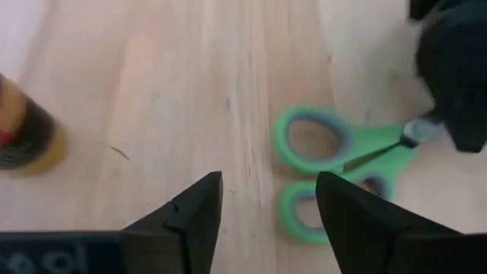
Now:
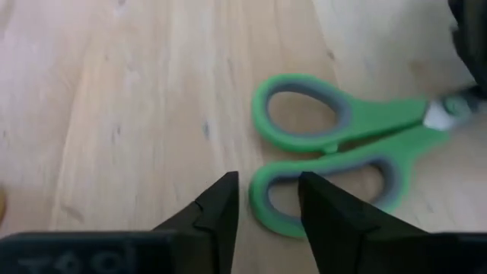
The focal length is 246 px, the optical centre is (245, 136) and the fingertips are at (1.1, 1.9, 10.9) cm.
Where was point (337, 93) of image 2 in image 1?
[340, 122]
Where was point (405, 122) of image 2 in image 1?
[388, 145]
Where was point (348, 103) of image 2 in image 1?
[349, 131]
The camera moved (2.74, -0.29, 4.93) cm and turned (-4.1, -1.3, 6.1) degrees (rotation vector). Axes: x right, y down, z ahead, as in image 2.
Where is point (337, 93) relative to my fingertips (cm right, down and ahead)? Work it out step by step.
In image 1: (340, 122)
Lens distortion: small
With the camera's turn undone = (340, 122) rotated by (4.1, 1.3, -6.1) degrees = (344, 94)
Parallax in x = 344 - 337 = 7 px, too small to triangulate
Estimated depth ≈ 12.1 cm
Right of the camera = (x - centre x) · depth / focal length = (337 - 245) · 12.1 / 246 = 4.5 cm
Down from the camera = (y - centre y) · depth / focal length = (93 - 136) · 12.1 / 246 = -2.1 cm
From the fingertips = (right, down, depth) - fingertips = (4.5, -2.1, 12.1) - (1.1, 1.9, 10.9) = (3.4, -4.0, 1.2) cm
If I closed now, would that point be between the fingertips? no
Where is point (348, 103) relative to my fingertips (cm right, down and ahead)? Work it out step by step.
In image 1: (349, 131)
Lens distortion: small
With the camera's turn undone = (349, 131) rotated by (4.1, 1.3, -6.1) degrees = (354, 102)
Parallax in x = 354 - 348 = 6 px, too small to triangulate
Estimated depth ≈ 11.9 cm
Right of the camera = (x - centre x) · depth / focal length = (348 - 245) · 11.9 / 246 = 5.0 cm
Down from the camera = (y - centre y) · depth / focal length = (103 - 136) · 11.9 / 246 = -1.6 cm
From the fingertips = (right, down, depth) - fingertips = (5.0, -1.6, 11.9) - (1.1, 1.9, 10.9) = (3.9, -3.5, 1.0) cm
If I closed now, would that point be between the fingertips? no
